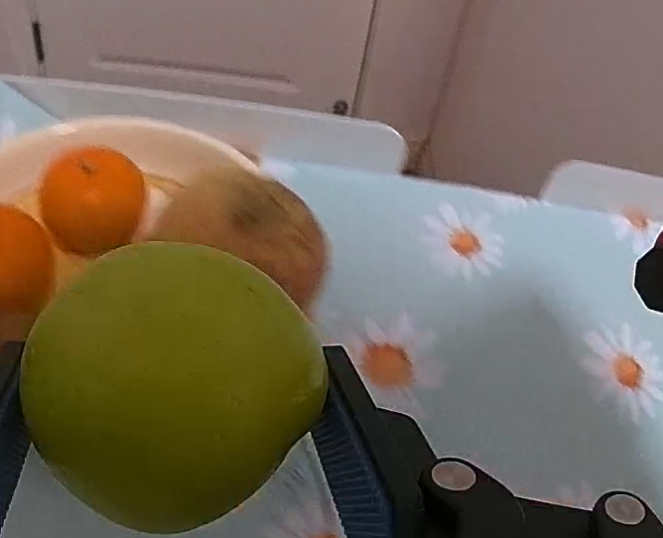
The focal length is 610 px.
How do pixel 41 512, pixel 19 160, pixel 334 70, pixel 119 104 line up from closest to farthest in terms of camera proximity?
1. pixel 41 512
2. pixel 19 160
3. pixel 119 104
4. pixel 334 70

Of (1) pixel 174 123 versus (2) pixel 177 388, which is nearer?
(2) pixel 177 388

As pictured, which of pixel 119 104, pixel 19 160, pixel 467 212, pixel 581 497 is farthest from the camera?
pixel 467 212

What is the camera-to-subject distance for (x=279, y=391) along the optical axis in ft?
0.301

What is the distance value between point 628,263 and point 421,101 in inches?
41.94

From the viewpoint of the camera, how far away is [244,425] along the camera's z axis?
3.37 inches

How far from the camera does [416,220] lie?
1.218ft

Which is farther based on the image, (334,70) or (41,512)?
(334,70)

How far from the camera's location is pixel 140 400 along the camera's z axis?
0.078 meters

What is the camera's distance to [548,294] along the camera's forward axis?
356mm

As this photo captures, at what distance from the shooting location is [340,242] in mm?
351

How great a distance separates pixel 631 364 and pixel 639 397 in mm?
22

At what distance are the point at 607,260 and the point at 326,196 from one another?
19.6 cm

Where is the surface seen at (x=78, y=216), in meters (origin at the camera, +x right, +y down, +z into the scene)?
(-0.123, -0.025, 0.280)

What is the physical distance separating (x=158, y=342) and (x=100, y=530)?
191 mm

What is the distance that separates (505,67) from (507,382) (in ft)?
2.585

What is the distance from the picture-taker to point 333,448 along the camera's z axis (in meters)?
0.103

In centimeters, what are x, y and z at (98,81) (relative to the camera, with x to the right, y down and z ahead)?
(-54.6, -44.7, 133.2)

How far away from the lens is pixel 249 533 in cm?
24.3

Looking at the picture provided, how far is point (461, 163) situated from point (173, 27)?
67.7 cm

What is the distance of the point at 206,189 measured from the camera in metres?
0.235

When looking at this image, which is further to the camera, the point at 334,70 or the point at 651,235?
the point at 334,70

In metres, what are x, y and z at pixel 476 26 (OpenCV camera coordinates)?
(0.305, -0.458, 1.115)
